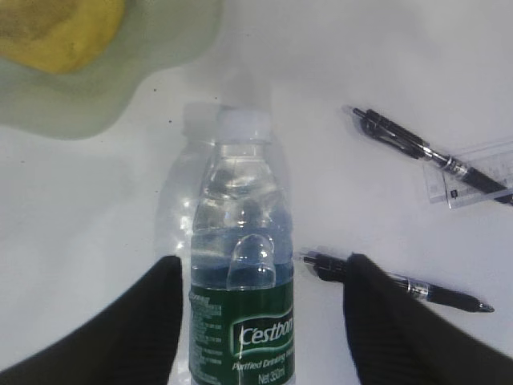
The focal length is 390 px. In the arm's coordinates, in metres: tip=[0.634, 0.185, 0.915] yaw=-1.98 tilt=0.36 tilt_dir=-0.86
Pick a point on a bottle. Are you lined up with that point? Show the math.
Bottle: at (241, 338)
Going straight down, the gripper lands at: (234, 232)
Error right in the image ≈ 0.003 m
Error up in the image ≈ -0.053 m
Image right, in the arm's axes = (cos(yaw), sin(yaw)) = (cos(-1.98), sin(-1.98)) = (-0.398, -0.917)
Image up, in the arm's axes = (-sin(yaw), cos(yaw)) = (0.917, -0.398)
Move = error right * image right + error up * image up = 0.003 * (-0.398, -0.917) + (-0.053) * (0.917, -0.398) = (-0.050, 0.018) m
New position = tip + move = (0.634, 0.185) + (-0.050, 0.018) = (0.584, 0.203) m
Length of the move = sqrt((-0.050)^2 + 0.018^2) = 0.053 m
Lined up (within 0.02 m)? 0.053 >= 0.02, so no
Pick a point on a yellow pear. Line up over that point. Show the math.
Yellow pear: at (54, 36)
Going straight down, the gripper lands at: (234, 232)
Error right in the image ≈ -0.086 m
Error up in the image ≈ 0.096 m
Image right, in the arm's axes = (cos(yaw), sin(yaw)) = (cos(-1.98), sin(-1.98)) = (-0.398, -0.917)
Image up, in the arm's axes = (-sin(yaw), cos(yaw)) = (0.917, -0.398)
Move = error right * image right + error up * image up = -0.086 * (-0.398, -0.917) + 0.096 * (0.917, -0.398) = (0.122, 0.041) m
New position = tip + move = (0.634, 0.185) + (0.122, 0.041) = (0.756, 0.226) m
Length of the move = sqrt(0.122^2 + 0.041^2) = 0.129 m
Already lined up (within 0.02 m)? 0.129 >= 0.02, so no
